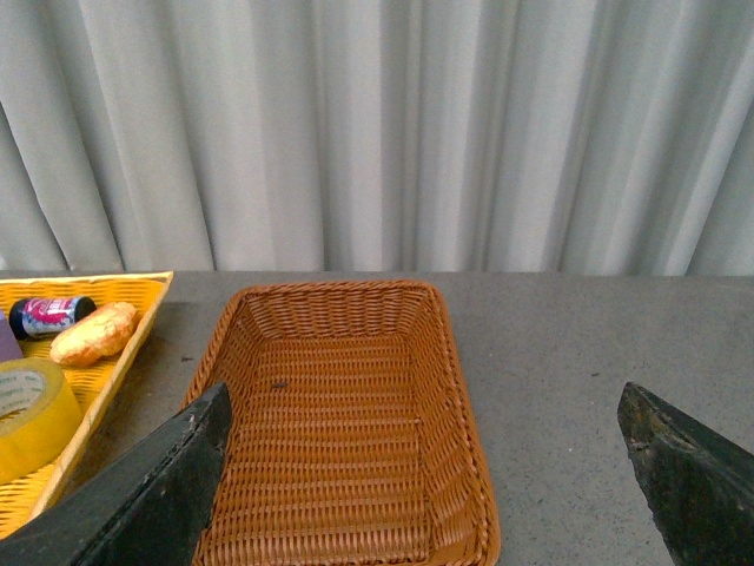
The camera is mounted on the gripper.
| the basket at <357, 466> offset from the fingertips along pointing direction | 19 centimetres. |
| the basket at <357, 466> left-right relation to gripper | Left. |
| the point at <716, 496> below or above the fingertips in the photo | Below. |
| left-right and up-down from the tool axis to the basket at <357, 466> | Left: 3 centimetres / down: 26 centimetres. |
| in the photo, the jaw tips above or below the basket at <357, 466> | Above. |
